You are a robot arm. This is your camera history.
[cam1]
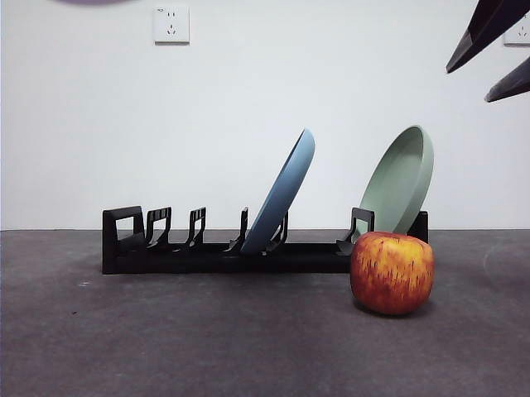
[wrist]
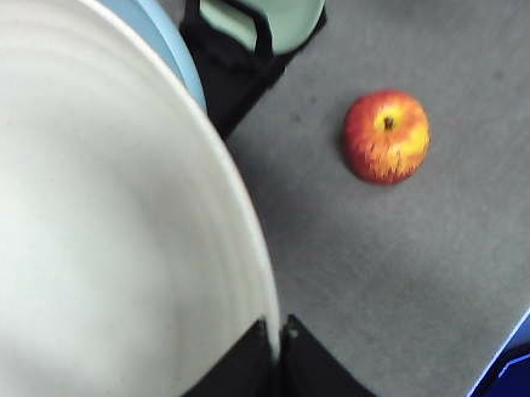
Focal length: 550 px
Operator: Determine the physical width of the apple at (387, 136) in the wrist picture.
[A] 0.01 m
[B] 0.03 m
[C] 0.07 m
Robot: [C] 0.07 m
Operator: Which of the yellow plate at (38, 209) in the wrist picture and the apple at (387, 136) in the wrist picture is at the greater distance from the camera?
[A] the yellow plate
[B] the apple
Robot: [B] the apple
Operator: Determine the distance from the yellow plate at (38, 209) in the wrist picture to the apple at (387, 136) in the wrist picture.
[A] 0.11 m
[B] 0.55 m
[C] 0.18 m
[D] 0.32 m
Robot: [D] 0.32 m
